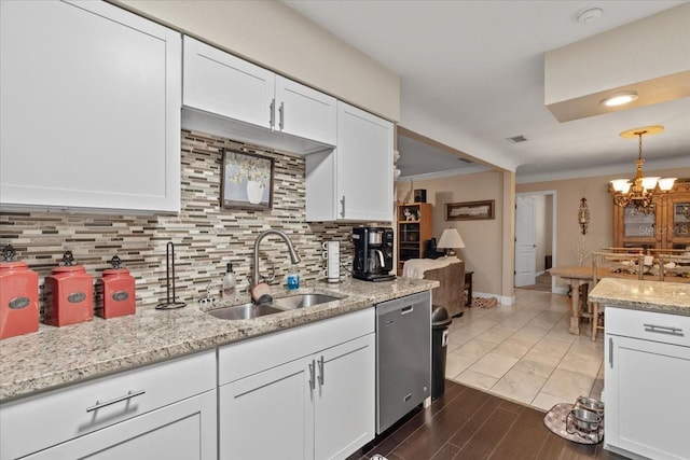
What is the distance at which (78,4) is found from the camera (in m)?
1.21

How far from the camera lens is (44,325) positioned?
4.19 ft

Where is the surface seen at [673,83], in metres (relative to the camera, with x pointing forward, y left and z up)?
(2.01, -1.96, 0.87)

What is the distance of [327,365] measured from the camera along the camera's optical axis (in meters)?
1.65

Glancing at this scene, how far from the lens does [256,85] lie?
175 centimetres

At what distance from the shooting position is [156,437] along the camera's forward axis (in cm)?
107

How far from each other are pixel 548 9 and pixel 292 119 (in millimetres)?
1576

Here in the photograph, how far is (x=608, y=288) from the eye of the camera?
2.13 m

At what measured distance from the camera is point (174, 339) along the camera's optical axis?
1.13 metres

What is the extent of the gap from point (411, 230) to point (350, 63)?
4578 millimetres

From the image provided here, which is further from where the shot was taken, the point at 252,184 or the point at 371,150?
the point at 371,150

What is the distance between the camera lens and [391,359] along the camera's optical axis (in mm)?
2021

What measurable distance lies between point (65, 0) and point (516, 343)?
4422 mm

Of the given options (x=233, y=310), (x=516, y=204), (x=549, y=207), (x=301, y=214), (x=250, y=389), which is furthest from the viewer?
(x=549, y=207)

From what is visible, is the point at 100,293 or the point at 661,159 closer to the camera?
the point at 100,293

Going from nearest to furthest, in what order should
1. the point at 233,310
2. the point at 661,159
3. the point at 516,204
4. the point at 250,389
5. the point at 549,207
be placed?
the point at 250,389, the point at 233,310, the point at 661,159, the point at 516,204, the point at 549,207

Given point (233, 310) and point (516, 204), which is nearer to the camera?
point (233, 310)

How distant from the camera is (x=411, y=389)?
2.17 m

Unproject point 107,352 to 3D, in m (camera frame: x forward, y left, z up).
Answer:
(1.01, 0.71, -0.37)

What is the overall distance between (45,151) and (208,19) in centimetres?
91

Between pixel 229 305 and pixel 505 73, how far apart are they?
2.65 meters

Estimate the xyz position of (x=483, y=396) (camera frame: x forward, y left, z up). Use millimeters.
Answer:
(2572, -1058, -1276)

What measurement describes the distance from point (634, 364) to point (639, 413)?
0.25 m
